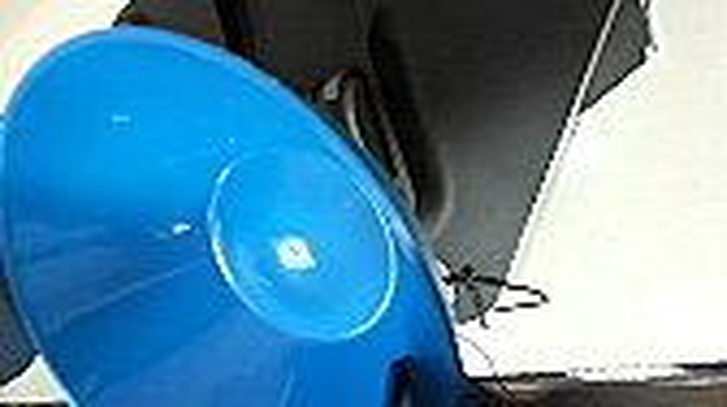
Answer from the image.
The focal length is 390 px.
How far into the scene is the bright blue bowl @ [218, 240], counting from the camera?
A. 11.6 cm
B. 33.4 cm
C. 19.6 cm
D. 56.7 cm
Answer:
C.
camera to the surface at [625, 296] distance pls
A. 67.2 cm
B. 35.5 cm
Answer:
A.
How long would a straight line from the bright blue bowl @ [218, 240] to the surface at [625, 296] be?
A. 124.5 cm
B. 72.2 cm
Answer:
B.
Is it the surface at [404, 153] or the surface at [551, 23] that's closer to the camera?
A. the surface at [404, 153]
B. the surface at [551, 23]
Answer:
B.
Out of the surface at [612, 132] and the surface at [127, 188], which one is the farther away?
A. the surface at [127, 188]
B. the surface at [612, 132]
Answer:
B.
